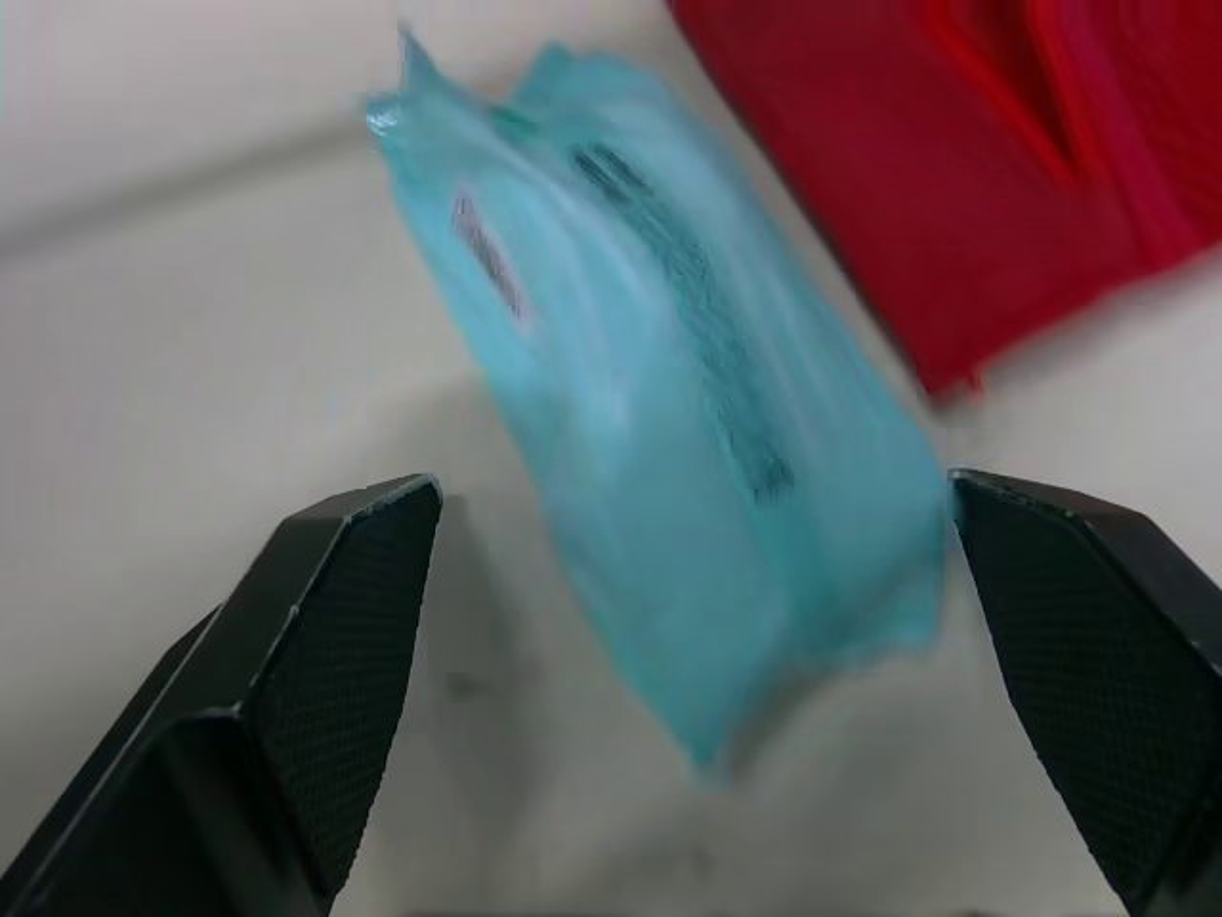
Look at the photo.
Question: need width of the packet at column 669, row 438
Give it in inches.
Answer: Around 1.8 in

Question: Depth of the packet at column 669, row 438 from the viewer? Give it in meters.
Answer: Around 0.089 m

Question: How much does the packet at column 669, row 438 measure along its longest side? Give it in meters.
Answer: Around 0.092 m

